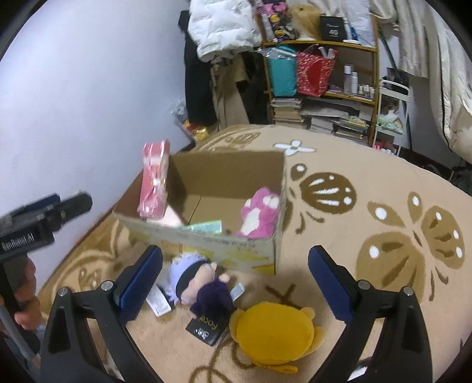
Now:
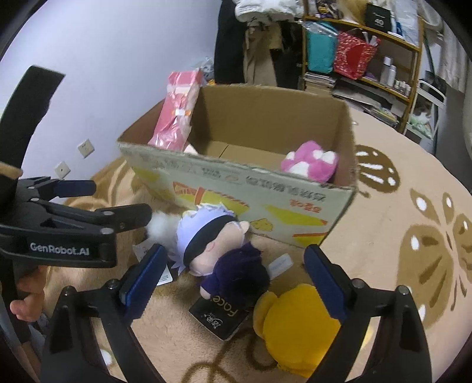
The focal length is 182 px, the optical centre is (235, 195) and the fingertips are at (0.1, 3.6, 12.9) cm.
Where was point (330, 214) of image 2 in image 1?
[267, 253]
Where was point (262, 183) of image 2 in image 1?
[215, 241]
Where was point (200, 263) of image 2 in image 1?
[187, 294]
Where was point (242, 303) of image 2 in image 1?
[218, 319]
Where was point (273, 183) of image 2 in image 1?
[220, 240]
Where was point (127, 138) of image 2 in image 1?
[120, 209]
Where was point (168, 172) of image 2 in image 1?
[155, 234]
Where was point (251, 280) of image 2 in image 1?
[221, 303]
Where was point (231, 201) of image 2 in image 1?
[202, 250]
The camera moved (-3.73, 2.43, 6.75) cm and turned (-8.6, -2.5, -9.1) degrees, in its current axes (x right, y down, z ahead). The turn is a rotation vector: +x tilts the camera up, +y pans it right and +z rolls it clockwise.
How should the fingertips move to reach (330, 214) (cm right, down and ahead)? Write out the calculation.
Match in image 1: (267, 253)
Lens distortion: too large to triangulate
Estimated depth ~ 12.1 cm
Right of the camera ~ 7.0 cm
Down from the camera ~ 1.4 cm
From the fingertips = (right, down, depth) - fingertips = (7.0, 1.4, 12.1) - (0.1, 3.6, 12.9) = (6.9, -2.2, -0.8) cm
Is that point where the fingertips would close? no
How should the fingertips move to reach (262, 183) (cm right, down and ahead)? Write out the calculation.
Match in image 1: (215, 241)
Lens distortion: small
Without the rotation = (215, 241) rotated by (8.6, 2.5, 9.1) degrees = (219, 210)
Disparity in x = 219 - 262 = -43 px
Pixels from centre = 219 - 235 = -16 px
Depth = (focal length * move right - pixels from centre * move ahead) / disparity = (182 * (-3.73) - (-16) * 6.75) / (-43) = (-678.86 - (-108)) / (-43) = -570.86 / (-43) = 13.3 cm
Right of the camera = (x - centre x) * depth / focal length = (262 - 235) * 13.3 / 182 = 2.0 cm
Down from the camera = (y - centre y) * depth / focal length = (183 - 195) * 13.3 / 182 = -0.9 cm
From the fingertips = (right, down, depth) - fingertips = (2.0, -0.9, 13.3) - (0.1, 3.6, 12.9) = (1.9, -4.5, 0.4) cm
Is that point where the fingertips would close? no
